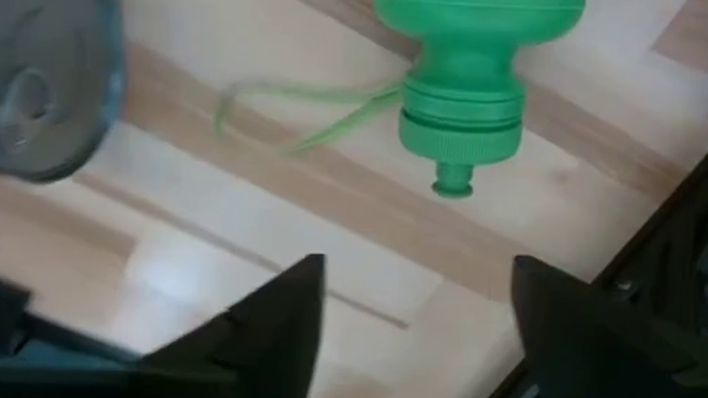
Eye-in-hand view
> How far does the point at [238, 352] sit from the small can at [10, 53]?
Around 14.5 cm.
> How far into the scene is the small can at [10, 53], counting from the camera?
Around 15.2 cm.
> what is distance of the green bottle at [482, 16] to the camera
Around 13.6 cm.
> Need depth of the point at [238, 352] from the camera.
Around 6.3 cm.
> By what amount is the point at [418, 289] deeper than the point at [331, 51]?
Around 5.5 cm.
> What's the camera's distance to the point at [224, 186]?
Around 24.3 cm.
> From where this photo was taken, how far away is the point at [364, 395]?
Around 30.4 cm.
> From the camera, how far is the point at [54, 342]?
Around 29.3 cm.
